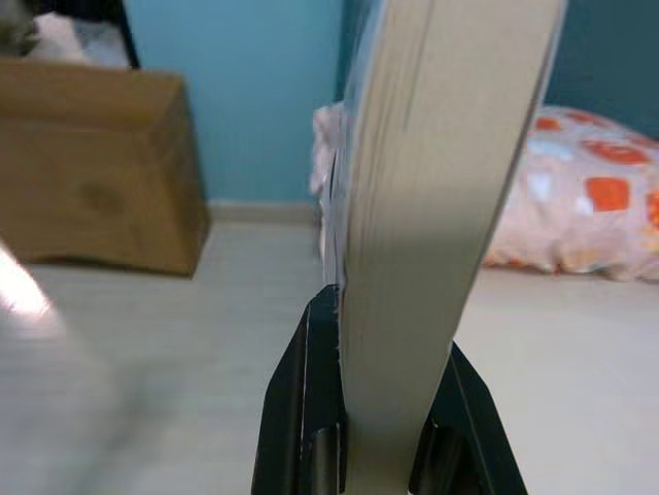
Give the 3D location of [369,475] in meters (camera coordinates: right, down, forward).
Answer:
(0.006, 0.041, 0.072)

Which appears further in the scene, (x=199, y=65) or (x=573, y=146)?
(x=199, y=65)

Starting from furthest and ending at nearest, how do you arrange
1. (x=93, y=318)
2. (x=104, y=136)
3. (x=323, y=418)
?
(x=93, y=318), (x=104, y=136), (x=323, y=418)

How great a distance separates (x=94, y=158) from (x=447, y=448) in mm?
883

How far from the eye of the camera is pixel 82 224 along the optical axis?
894 mm

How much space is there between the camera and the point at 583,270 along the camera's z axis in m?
0.543

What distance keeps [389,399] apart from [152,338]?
954mm

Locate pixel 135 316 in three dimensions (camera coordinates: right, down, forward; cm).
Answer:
(-44.7, 17.5, 93.6)

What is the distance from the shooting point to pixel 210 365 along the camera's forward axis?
2.884 ft

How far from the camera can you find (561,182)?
520 millimetres

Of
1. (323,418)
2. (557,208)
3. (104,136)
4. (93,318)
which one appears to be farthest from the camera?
(93,318)

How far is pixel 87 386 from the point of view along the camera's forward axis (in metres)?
0.839

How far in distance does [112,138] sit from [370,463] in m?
0.833

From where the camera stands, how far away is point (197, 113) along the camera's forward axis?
93.9cm

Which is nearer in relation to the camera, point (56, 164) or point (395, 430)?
point (395, 430)

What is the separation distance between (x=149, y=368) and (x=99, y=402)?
109 mm

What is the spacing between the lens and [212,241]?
1.120 m

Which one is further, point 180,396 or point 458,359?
point 180,396

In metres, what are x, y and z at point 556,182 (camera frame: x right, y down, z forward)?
(0.280, -0.071, 0.519)

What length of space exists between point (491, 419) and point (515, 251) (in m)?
0.486

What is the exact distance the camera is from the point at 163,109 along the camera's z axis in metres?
0.796

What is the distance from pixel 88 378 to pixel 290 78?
2.475 ft

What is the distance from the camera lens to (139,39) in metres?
0.836
